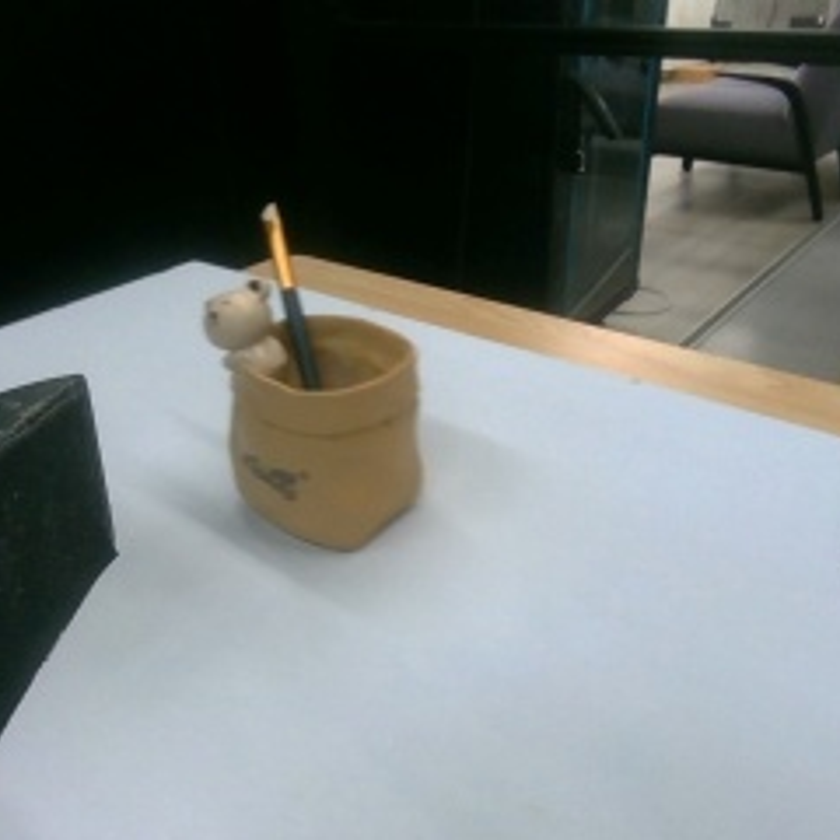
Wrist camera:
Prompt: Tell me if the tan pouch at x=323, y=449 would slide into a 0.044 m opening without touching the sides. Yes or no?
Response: no

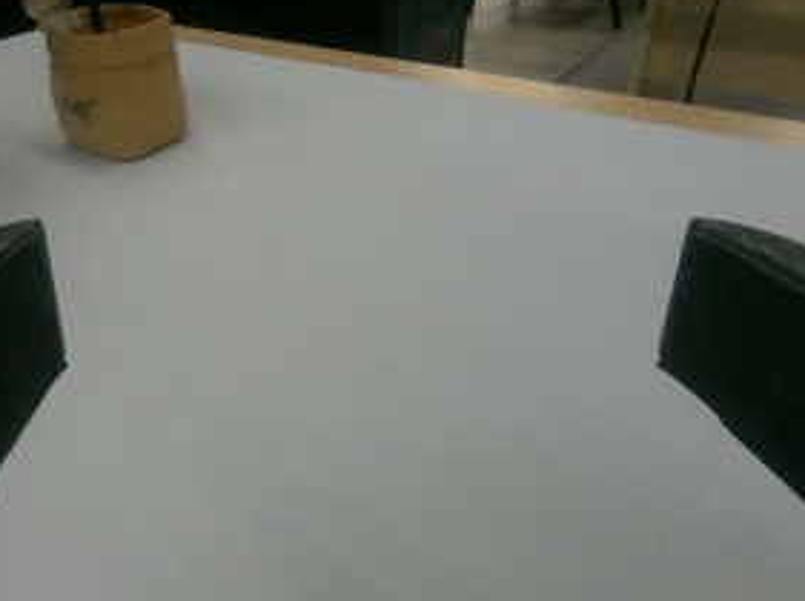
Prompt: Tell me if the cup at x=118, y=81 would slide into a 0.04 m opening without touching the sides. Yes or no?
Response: no

